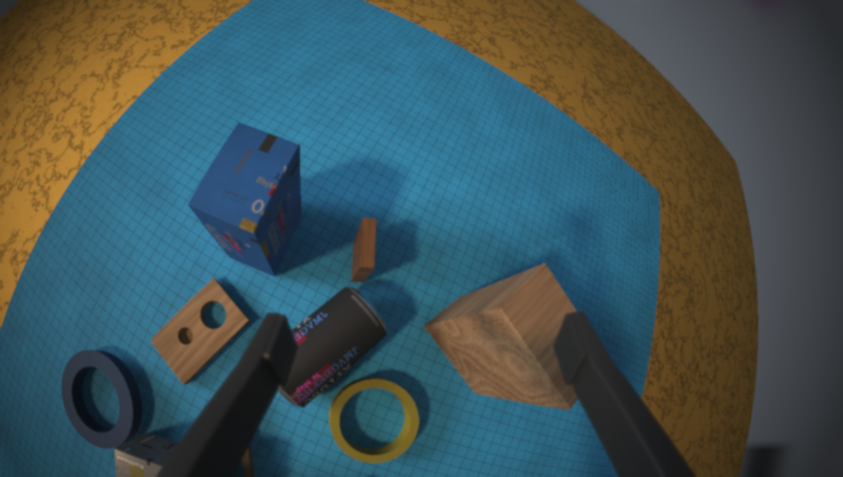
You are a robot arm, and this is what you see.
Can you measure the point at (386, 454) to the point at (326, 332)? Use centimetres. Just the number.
15.1

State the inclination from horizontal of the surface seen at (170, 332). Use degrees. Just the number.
0

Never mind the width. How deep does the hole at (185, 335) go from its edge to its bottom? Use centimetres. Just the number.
1.0

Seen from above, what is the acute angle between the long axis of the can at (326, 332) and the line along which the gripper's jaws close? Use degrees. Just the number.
43

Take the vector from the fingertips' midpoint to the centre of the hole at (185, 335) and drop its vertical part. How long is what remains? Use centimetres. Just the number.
17.5

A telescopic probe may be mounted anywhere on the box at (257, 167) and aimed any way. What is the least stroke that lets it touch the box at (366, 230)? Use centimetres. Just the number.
6.9

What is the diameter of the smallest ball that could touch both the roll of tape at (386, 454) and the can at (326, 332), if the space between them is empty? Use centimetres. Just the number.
1.6

